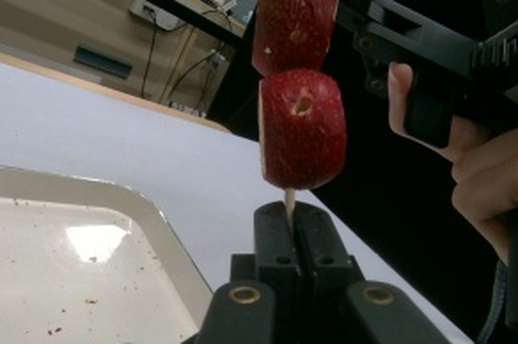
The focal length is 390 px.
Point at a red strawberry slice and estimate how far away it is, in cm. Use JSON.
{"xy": [302, 114], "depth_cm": 8.7}
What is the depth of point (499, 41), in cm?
14.4
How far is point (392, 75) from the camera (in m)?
0.157
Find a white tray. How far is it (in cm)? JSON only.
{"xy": [36, 272], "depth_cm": 19.0}
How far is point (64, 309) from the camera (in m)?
0.181
